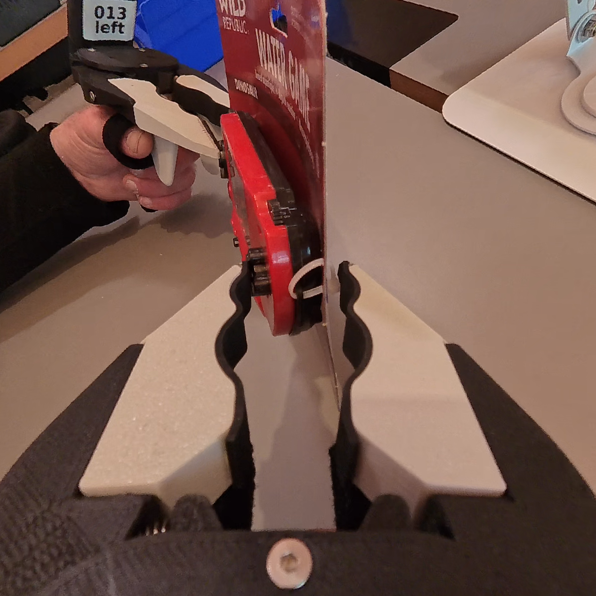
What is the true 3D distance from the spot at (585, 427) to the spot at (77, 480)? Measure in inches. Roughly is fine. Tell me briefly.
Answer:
Going straight from the spot at (585, 427) to the spot at (77, 480) covers 9 inches.
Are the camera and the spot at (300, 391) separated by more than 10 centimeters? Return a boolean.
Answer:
True
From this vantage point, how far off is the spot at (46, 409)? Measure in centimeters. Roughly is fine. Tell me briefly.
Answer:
The camera sees the spot at (46, 409) at a depth of 32 centimeters.
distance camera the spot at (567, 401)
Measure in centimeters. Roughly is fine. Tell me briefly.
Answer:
The z-distance from the camera to the spot at (567, 401) is 20 centimeters.
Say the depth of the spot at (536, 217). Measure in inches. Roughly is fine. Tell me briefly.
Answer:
The spot at (536, 217) appears at a camera distance of 10 inches.
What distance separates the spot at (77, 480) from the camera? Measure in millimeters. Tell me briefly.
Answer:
The spot at (77, 480) has a depth from the camera of 62 millimeters.
